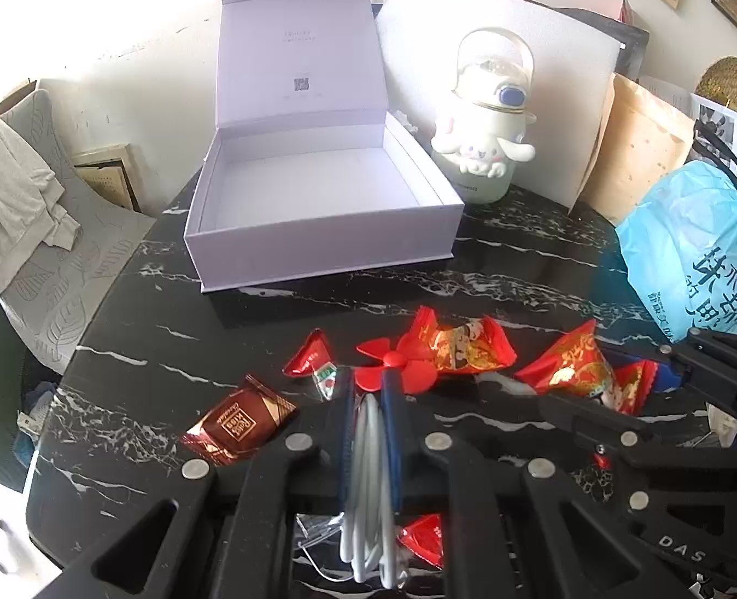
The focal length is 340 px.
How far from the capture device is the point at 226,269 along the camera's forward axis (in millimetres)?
250

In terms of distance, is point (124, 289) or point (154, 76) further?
point (154, 76)

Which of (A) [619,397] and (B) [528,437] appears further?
(B) [528,437]

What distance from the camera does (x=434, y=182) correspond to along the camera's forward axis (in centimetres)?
30.4

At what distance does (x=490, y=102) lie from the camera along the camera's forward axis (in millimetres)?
260

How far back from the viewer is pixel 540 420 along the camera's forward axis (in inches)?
8.09

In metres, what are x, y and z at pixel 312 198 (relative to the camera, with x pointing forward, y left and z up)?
(0.344, 0.060, 0.107)

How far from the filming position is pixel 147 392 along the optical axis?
20.0cm

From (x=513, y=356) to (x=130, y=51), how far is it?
93.3 cm

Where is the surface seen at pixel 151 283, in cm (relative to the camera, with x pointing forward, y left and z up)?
(26.3, 20.0, 1.3)

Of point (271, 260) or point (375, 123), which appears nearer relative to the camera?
point (271, 260)

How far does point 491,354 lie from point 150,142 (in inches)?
35.85

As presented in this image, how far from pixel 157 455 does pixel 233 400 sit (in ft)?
0.232

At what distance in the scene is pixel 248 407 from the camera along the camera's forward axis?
0.633ft

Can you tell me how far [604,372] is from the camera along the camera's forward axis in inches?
4.49

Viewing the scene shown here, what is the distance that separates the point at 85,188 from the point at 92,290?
31.7 centimetres

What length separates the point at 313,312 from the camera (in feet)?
0.841

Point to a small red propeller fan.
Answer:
(392, 363)
